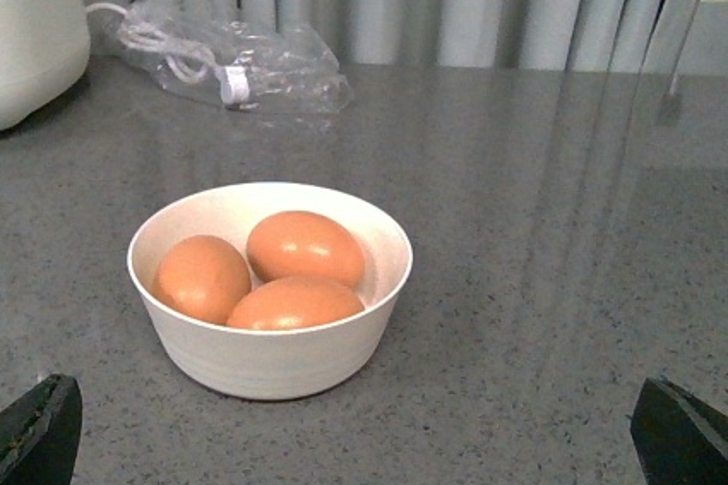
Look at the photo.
Tell me the sideways offset of the white bowl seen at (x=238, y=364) relative to the end effector.
Answer:
0.027 meters to the left
How far must I translate sideways so my jaws align with the top egg seen at (x=295, y=244)?
Answer:
0.007 meters to the left
